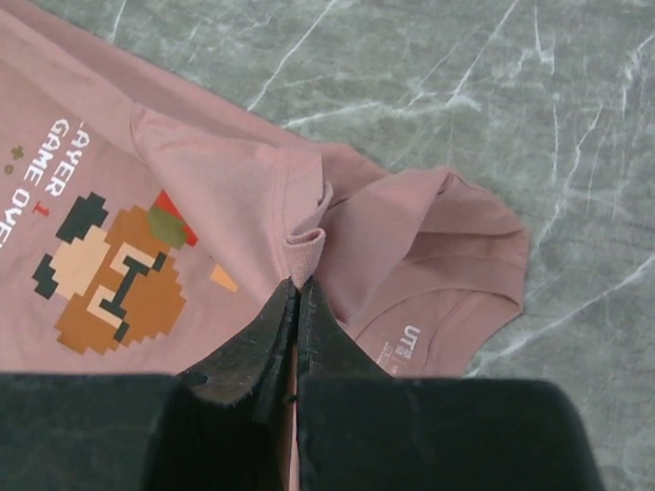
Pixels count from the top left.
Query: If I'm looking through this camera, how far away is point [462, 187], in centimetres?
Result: 31.9 cm
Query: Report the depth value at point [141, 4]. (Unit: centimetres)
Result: 36.9 cm
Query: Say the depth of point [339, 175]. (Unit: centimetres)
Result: 33.3 cm
